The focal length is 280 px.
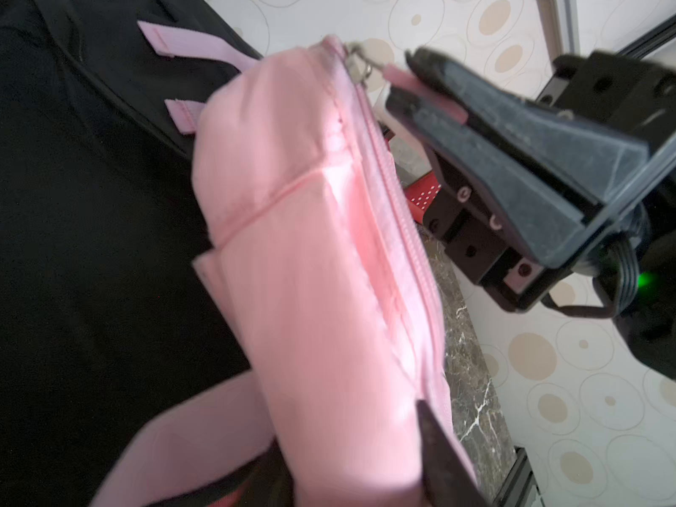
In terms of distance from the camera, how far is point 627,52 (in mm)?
610

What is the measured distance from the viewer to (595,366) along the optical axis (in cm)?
58.9

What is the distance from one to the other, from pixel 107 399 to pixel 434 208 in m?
0.169

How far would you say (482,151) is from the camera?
3.08 inches

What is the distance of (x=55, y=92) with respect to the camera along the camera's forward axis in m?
0.177

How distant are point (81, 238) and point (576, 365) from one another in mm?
856

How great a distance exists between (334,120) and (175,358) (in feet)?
0.496

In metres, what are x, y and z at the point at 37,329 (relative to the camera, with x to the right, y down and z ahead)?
(-0.127, 0.030, 0.131)

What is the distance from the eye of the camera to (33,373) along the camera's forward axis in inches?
4.86

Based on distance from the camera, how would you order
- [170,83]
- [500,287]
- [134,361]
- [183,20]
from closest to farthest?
[500,287] < [134,361] < [170,83] < [183,20]

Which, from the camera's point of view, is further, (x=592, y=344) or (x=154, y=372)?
(x=592, y=344)

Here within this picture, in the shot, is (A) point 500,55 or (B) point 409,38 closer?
(B) point 409,38

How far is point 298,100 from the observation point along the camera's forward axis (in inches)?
3.31

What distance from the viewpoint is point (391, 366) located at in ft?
0.228

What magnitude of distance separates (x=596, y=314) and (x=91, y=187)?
0.908 ft

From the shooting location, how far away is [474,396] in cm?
55.8

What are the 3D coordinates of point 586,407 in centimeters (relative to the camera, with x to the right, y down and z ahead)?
(55.4, 32.1, 59.0)
